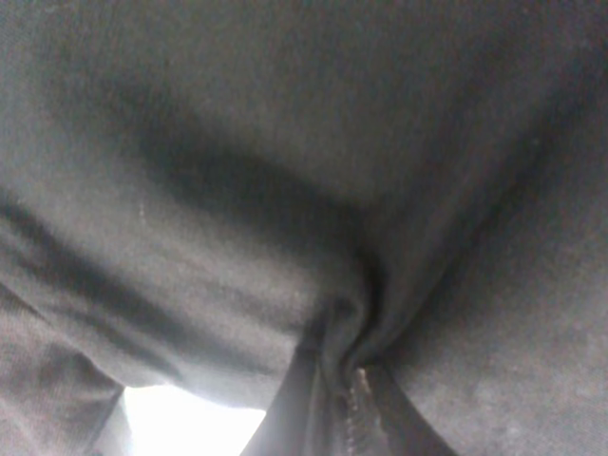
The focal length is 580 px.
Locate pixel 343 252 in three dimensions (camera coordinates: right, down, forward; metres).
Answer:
(0.008, 0.005, 0.114)

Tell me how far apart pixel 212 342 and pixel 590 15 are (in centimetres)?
9.6

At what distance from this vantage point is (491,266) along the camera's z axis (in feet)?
0.372

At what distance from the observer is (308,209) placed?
0.370 ft

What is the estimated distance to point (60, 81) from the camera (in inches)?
4.27

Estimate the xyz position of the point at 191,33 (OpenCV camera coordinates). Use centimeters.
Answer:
(-2.0, -3.4, 10.4)

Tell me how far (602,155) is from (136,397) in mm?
112

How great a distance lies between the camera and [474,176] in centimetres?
10.8

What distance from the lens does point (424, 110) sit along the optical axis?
0.105 m

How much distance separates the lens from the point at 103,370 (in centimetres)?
13.5

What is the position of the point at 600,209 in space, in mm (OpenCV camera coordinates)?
(55, -3, 108)

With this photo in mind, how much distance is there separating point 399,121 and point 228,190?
0.115ft

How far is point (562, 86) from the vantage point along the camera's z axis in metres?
0.103

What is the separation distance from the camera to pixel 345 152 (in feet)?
0.357

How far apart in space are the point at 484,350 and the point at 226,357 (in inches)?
2.16

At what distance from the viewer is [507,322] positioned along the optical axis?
0.382ft

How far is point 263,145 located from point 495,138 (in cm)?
4.3

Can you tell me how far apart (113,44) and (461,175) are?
0.068 m
